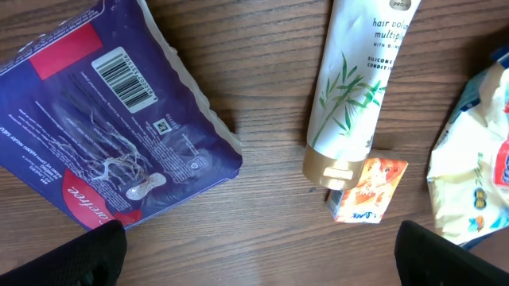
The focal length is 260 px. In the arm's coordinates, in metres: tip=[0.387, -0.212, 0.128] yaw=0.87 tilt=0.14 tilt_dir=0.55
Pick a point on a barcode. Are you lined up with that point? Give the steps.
Barcode: pixel (114, 66)
Where the gripper would land: (233, 106)
Gap right in the picture ≈ -0.063 m
Gap up in the picture ≈ 0.046 m
Picture right, in the arm's axes = (cos(yaw), sin(yaw)) = (cos(0.87), sin(0.87)) = (0.645, 0.764)
Picture up, in the arm's axes = (-sin(yaw), cos(yaw)) = (-0.764, 0.645)
Move = gap right × picture right + gap up × picture up = -0.063 × (0.645, 0.764) + 0.046 × (-0.764, 0.645) = (-0.076, -0.018) m
Target = tip + move = (0.387, -0.212) + (-0.076, -0.018) = (0.311, -0.230) m
Length of the move = √((-0.076)² + (-0.018)²) = 0.078 m
Lined up (within 0.02 m)? 0.078 ≥ 0.02, so no
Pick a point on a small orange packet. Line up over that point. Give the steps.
Small orange packet: pixel (358, 205)
Where the gripper would land: (233, 106)
Gap right in the picture ≈ 0.116 m
Gap up in the picture ≈ -0.094 m
Picture right, in the arm's axes = (cos(yaw), sin(yaw)) = (cos(0.87), sin(0.87)) = (0.645, 0.764)
Picture up, in the arm's axes = (-sin(yaw), cos(yaw)) = (-0.764, 0.645)
Move = gap right × picture right + gap up × picture up = 0.116 × (0.645, 0.764) + (-0.094) × (-0.764, 0.645) = (0.147, 0.028) m
Target = tip + move = (0.387, -0.212) + (0.147, 0.028) = (0.534, -0.184) m
Length of the move = √(0.147² + 0.028²) = 0.150 m
Lined up before moving (within 0.02 m)? 0.150 ≥ 0.02, so no
